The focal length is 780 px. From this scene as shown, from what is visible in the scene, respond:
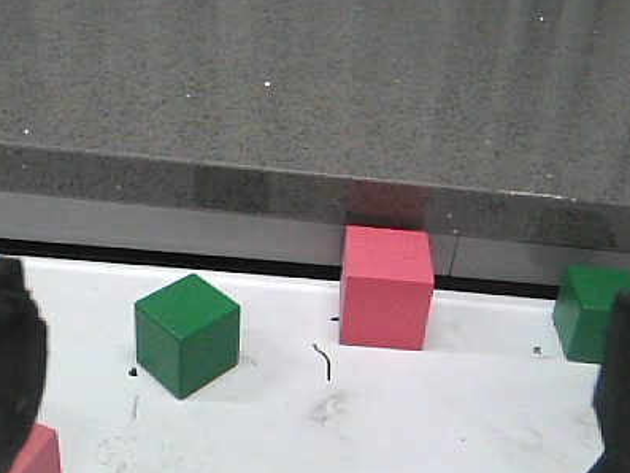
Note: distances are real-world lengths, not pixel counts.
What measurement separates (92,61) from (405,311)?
365mm

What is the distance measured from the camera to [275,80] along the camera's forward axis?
0.689m

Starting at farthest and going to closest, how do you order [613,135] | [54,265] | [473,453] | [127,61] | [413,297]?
[127,61]
[613,135]
[54,265]
[413,297]
[473,453]

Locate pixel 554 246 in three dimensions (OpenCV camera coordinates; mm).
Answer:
(180, 8, 583)

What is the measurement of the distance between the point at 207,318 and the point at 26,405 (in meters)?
0.396

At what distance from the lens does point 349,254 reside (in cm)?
53.8

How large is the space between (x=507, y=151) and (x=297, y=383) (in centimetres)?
24.6

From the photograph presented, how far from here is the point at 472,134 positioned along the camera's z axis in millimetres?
631

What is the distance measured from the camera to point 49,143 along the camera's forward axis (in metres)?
0.561

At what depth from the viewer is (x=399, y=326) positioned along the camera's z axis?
0.541 meters

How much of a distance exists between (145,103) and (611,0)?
68.1cm

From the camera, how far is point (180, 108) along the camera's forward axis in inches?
24.61

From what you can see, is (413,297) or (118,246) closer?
(413,297)

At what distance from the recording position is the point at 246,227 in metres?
0.594

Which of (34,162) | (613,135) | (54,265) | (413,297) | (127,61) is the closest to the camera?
(413,297)

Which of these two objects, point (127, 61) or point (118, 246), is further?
point (127, 61)

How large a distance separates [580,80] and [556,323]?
0.940 ft

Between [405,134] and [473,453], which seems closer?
[473,453]

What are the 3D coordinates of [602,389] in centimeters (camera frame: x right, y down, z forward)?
(3.7, 1.9, 10.1)

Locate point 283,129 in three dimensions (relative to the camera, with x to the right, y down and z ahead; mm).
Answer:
(-25, -84, 609)

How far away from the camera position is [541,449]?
1.613 ft

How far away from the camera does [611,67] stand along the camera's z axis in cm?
78.7

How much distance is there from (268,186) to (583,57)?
428 mm
